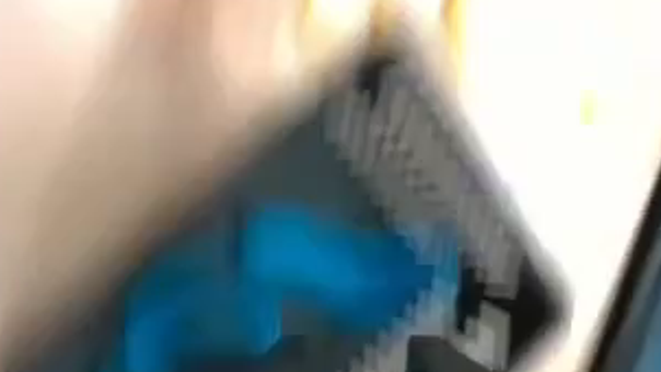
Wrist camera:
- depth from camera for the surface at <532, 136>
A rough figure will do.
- Approximately 283 mm.
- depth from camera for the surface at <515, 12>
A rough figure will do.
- Approximately 272 mm.
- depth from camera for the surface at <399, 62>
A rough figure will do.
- Approximately 251 mm.
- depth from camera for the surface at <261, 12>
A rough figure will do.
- Approximately 226 mm.
